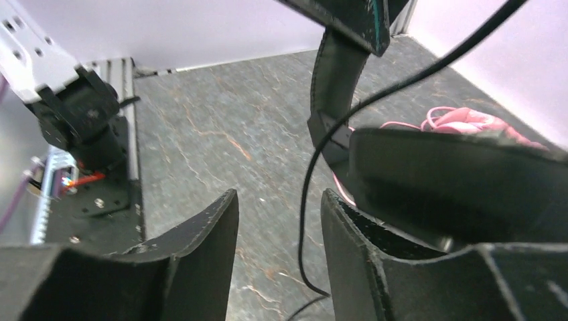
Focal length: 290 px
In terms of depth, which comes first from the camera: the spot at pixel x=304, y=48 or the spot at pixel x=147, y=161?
the spot at pixel x=147, y=161
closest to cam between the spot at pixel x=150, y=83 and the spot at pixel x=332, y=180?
the spot at pixel x=332, y=180
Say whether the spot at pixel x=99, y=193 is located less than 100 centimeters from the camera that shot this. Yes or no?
yes
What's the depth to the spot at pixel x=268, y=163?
46.6 centimeters
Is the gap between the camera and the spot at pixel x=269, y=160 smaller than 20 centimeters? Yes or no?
no
